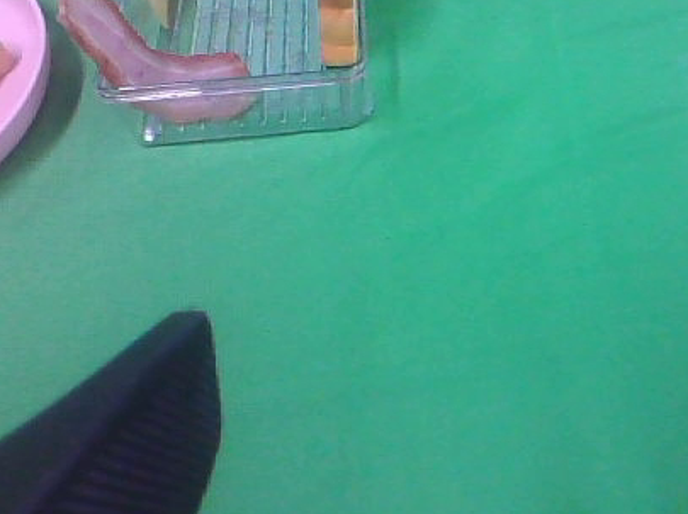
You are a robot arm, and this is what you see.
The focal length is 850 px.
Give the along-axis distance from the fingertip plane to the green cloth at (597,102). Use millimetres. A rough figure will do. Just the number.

342

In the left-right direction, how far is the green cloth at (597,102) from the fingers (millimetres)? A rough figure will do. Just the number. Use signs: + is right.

83

